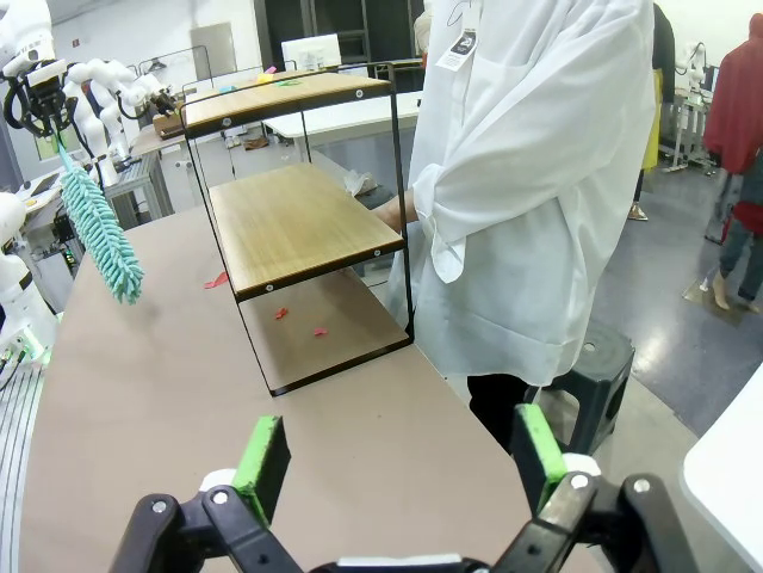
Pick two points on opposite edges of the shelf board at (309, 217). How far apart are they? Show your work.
Actual span ≈ 19.9 cm
Edges: (220, 246), (358, 202)
Span in pixels = sqrt((358 - 220)^2 + (246 - 202)^2) = 145 px
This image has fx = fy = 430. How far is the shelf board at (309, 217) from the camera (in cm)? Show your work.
Distance from the camera = focal length * actual span / span in pixels = 430 * 19.9 / 145 = 59.0 cm
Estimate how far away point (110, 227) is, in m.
0.65
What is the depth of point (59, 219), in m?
1.88
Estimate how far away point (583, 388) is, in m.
1.08
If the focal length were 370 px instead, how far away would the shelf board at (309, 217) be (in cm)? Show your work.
Distance from the camera = focal length * actual span / span in pixels = 370 * 19.9 / 145 = 50.8 cm
